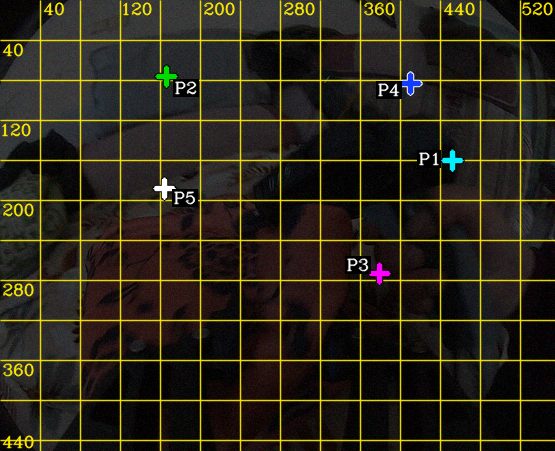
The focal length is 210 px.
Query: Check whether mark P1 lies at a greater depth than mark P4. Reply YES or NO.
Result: NO
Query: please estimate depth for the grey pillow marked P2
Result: approx. 18.6 inches
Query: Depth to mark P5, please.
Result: approx. 19.1 inches
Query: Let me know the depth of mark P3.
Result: approx. 9.8 inches
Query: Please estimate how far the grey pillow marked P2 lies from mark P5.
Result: approx. 15.8 inches
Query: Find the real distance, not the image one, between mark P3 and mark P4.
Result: approx. 23.7 inches
